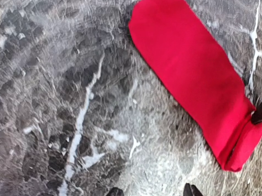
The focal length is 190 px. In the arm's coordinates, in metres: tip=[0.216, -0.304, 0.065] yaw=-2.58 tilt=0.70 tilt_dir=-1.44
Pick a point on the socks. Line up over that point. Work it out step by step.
Socks: pixel (192, 70)
Spot straight below the gripper: (129, 172)
Gap right in the image ≈ 0.059 m
Gap up in the image ≈ 0.090 m
Image right, in the arm's axes = (cos(yaw), sin(yaw)) = (cos(-2.58), sin(-2.58)) = (-0.846, -0.533)
Image up, in the arm's axes = (-sin(yaw), cos(yaw)) = (0.533, -0.846)
Move = gap right × image right + gap up × image up = 0.059 × (-0.846, -0.533) + 0.090 × (0.533, -0.846) = (-0.002, -0.108) m
Goal = tip + move = (0.216, -0.304) + (-0.002, -0.108) = (0.214, -0.412) m
Length of the move = √((-0.002)² + (-0.108)²) = 0.108 m
Already lined up (within 0.02 m)? 0.108 ≥ 0.02, so no
